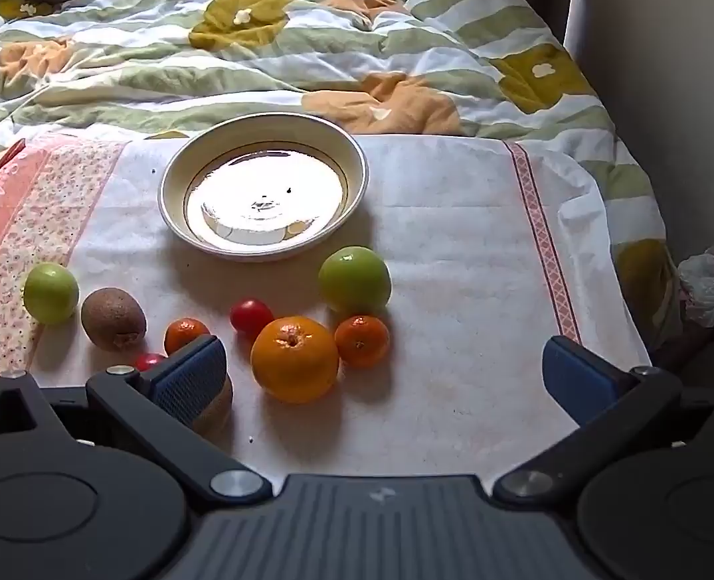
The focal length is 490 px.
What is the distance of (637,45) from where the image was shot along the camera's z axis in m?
0.949

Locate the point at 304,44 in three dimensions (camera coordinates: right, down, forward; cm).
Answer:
(-11.2, -49.8, 92.4)

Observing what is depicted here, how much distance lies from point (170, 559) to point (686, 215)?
1.097 metres

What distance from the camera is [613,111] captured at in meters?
1.125

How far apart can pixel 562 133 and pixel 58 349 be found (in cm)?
77.5

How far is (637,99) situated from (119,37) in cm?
130.0

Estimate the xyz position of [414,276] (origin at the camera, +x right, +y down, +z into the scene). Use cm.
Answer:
(4.9, -1.2, 42.3)

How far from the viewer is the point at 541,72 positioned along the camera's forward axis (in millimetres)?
894

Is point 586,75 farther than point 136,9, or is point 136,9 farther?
point 586,75

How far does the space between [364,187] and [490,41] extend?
0.811 meters

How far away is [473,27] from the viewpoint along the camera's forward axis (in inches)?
40.67

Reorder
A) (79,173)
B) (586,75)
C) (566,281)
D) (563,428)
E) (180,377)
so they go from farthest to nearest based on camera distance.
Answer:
(586,75), (79,173), (566,281), (563,428), (180,377)

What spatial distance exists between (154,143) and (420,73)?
569 millimetres

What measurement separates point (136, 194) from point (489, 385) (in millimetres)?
394

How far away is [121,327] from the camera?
1.151 ft

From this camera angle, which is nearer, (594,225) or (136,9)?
(594,225)

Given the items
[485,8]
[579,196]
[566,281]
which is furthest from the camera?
[485,8]

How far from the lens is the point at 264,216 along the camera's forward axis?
45.5 cm

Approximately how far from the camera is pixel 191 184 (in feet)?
1.564

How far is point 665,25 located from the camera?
2.695 feet

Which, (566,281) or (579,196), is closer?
(566,281)

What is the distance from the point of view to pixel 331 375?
33.8 cm

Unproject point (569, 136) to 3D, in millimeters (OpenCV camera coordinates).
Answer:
(352, -248, 739)
